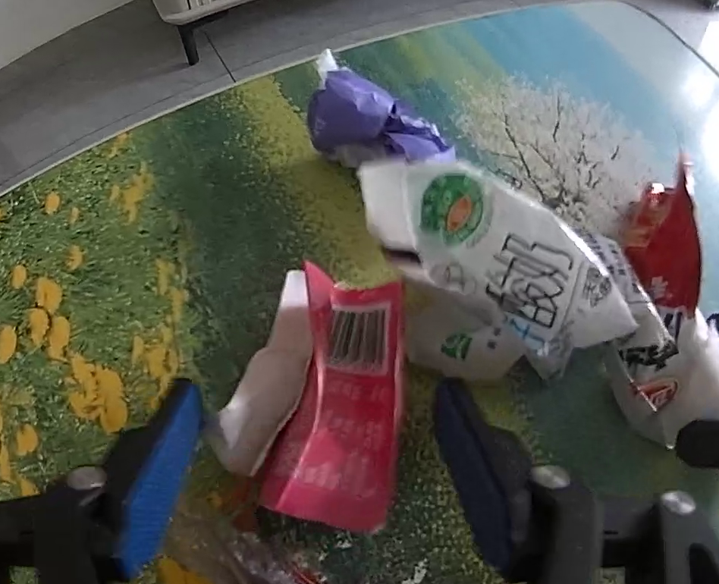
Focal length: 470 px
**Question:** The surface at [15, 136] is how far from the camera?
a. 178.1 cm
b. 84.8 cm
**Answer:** b.

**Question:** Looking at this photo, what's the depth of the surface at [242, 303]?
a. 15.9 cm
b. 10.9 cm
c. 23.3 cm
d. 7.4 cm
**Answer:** a.

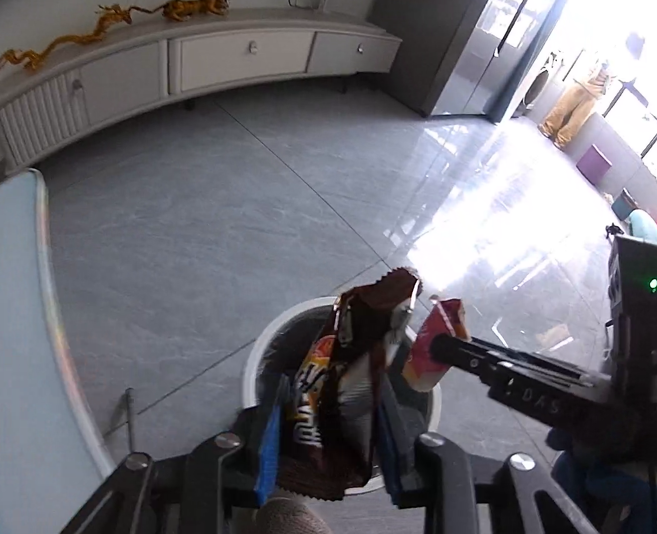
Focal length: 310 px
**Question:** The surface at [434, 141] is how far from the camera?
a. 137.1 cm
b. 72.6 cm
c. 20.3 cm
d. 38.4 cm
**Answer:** a.

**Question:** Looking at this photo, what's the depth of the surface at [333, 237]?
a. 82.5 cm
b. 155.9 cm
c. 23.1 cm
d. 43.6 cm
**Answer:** a.

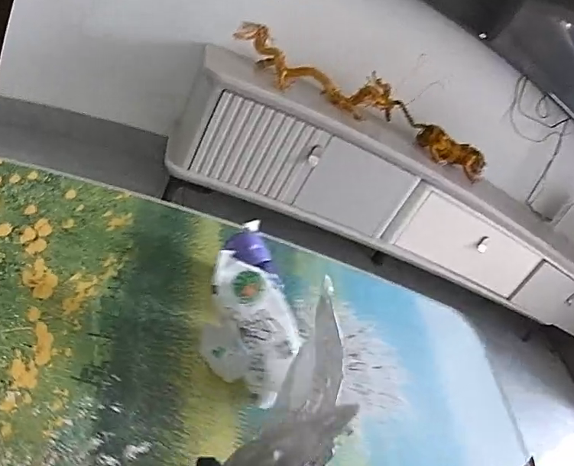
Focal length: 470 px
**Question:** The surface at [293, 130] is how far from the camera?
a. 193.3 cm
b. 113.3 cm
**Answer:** b.

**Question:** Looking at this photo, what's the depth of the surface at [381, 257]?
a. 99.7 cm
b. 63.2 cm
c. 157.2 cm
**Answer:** c.

